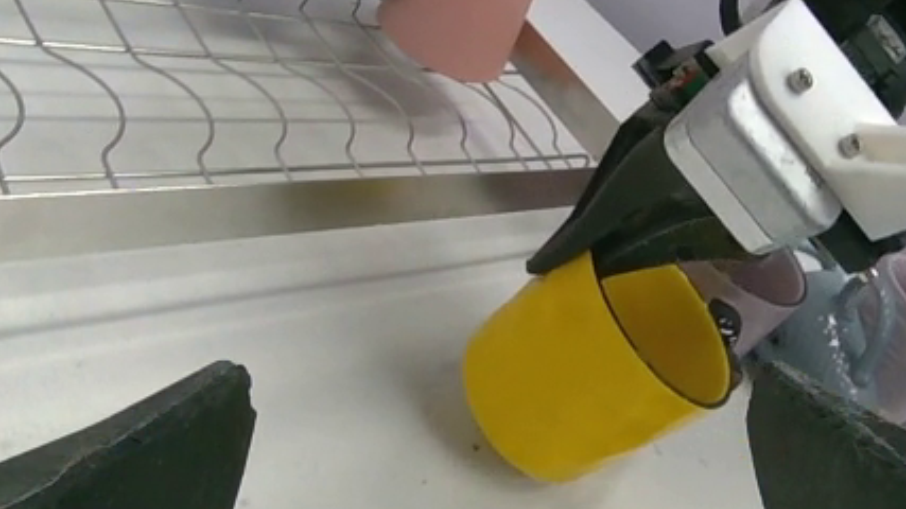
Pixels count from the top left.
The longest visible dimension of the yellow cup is 11.6 centimeters.
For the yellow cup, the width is 7.8 centimeters.
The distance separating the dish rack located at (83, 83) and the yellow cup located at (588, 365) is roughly 29.1 centimeters.
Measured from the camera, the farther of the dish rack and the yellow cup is the dish rack.
